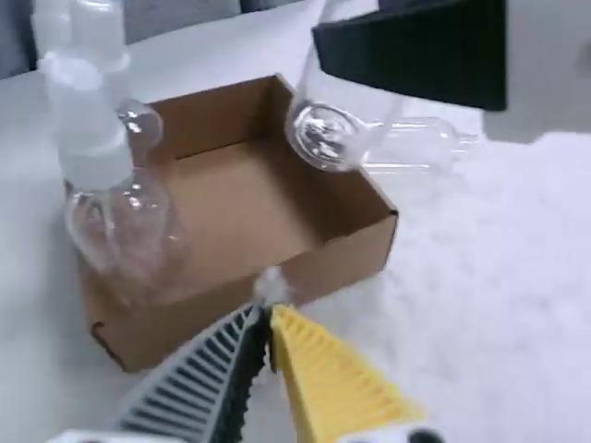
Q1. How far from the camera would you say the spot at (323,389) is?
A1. 0.091 m

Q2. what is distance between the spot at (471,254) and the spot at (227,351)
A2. 0.189 m

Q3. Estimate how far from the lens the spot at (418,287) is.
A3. 0.235 m

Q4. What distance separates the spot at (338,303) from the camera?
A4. 0.232 m

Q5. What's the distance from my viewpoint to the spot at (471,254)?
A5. 0.247 m

